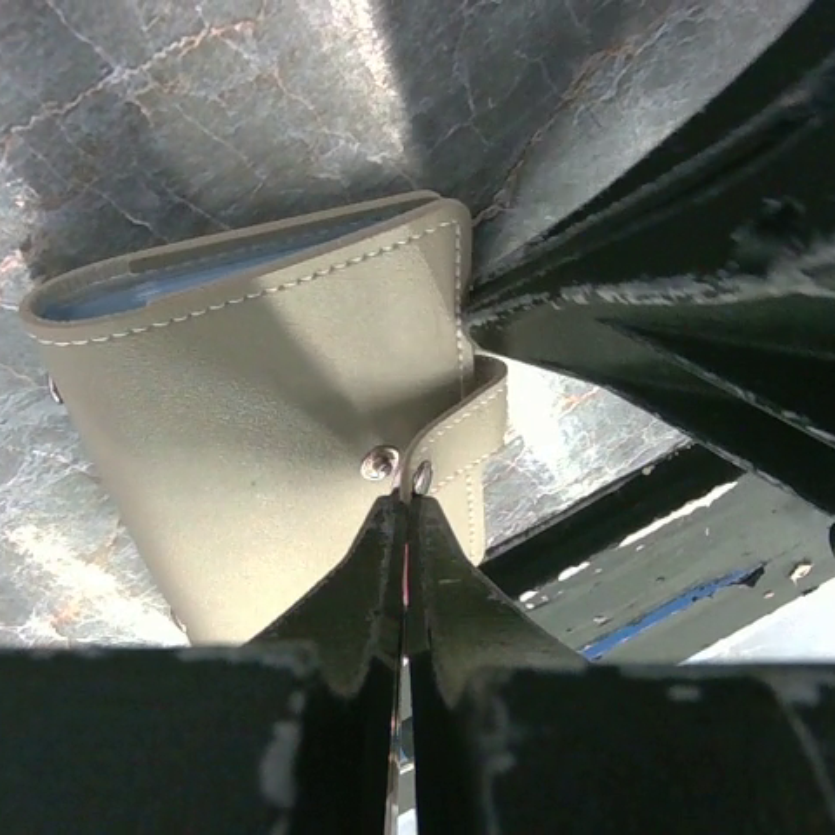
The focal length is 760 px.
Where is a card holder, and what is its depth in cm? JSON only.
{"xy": [268, 373], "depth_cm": 13.1}
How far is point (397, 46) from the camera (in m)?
0.121
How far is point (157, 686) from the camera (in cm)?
3.2
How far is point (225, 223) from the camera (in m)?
0.130
